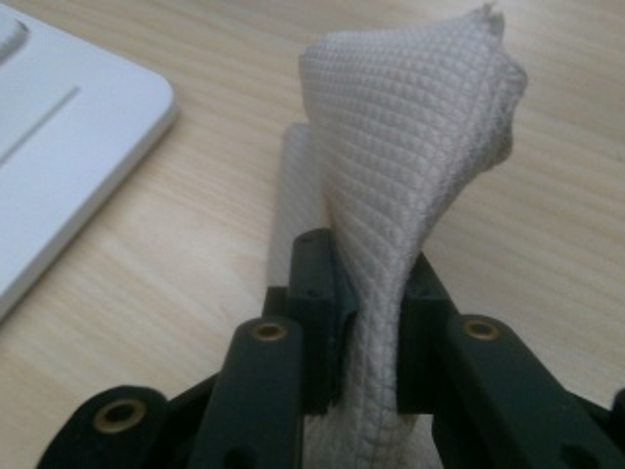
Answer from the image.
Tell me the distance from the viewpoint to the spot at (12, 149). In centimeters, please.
Close to 16.4 cm.
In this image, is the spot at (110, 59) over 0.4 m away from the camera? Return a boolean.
false
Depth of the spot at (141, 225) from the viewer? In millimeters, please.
Close to 165 mm.
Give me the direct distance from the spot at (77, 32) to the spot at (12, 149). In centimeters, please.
They're about 8.8 cm apart.
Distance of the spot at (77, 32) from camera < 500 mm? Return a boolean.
true
